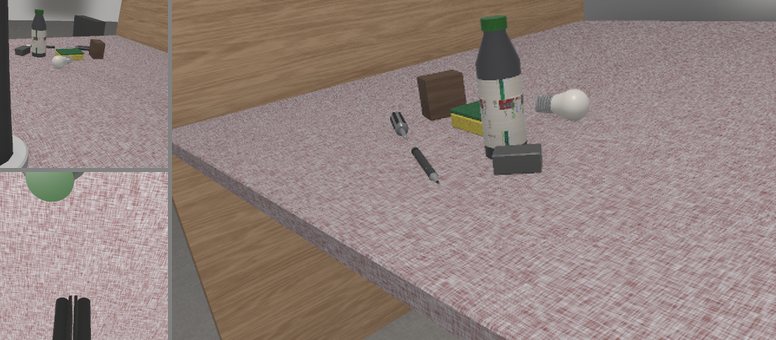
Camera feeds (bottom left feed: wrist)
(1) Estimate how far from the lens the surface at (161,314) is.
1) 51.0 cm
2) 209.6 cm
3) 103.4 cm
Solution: 1
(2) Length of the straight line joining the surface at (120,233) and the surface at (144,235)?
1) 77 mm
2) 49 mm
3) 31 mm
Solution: 3
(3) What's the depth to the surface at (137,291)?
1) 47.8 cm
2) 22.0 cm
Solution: 1
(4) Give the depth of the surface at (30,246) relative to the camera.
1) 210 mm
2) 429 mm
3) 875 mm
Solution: 2
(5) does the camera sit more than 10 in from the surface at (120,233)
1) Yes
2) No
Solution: 1
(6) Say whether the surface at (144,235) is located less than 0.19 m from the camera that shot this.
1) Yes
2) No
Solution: 2
